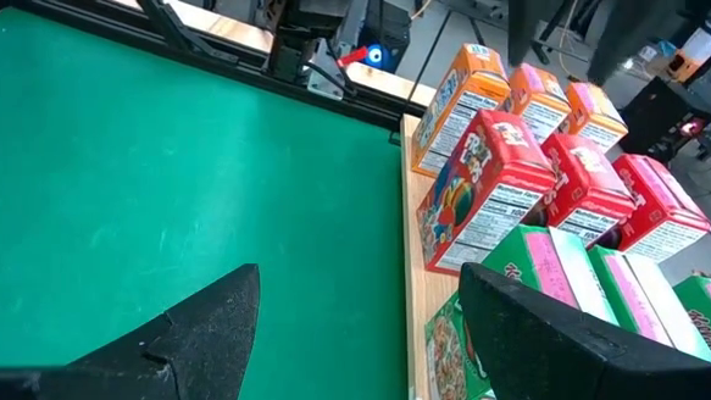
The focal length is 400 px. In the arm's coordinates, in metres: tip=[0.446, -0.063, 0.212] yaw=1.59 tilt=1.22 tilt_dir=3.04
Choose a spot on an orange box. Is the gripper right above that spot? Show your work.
Orange box: at (538, 103)
Where the gripper would land: below the image
Offset right in the image: about 0.192 m
Offset up in the image: about 0.266 m
Image right, in the arm's axes = (cos(yaw), sin(yaw)) = (cos(1.59), sin(1.59)) = (-0.019, 1.000)
Image up, in the arm's axes = (-sin(yaw), cos(yaw)) = (-1.000, -0.019)
Move = offset right * image right + offset up * image up = 0.192 * (-0.019, 1.000) + 0.266 * (-1.000, -0.019) = (-0.270, 0.187) m
New position = tip + move = (0.446, -0.063) + (-0.270, 0.187) = (0.176, 0.124) m
Distance to move = sqrt((-0.270)^2 + 0.187^2) = 0.328 m
Lined up (within 0.02 m)? 0.328 >= 0.02, so no
